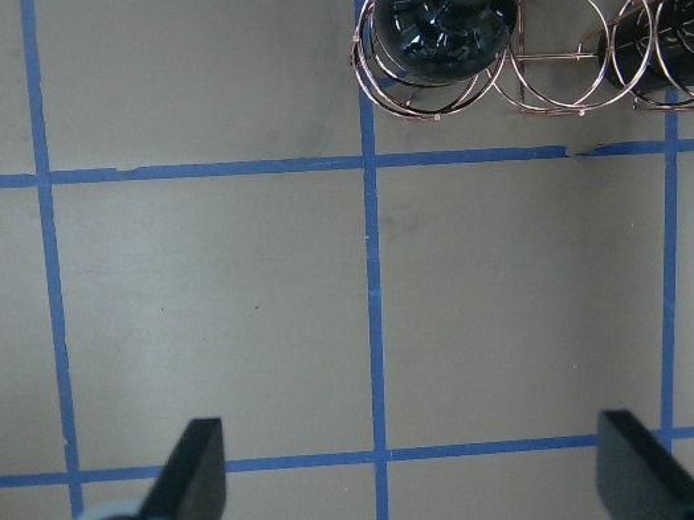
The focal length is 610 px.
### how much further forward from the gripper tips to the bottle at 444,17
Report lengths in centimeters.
About 13.0 centimeters

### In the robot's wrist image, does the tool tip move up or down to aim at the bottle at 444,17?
Up

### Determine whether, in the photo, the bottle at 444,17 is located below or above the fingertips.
Above

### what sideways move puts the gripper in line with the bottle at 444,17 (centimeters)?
2.6 centimeters right

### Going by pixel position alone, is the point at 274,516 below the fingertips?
Yes

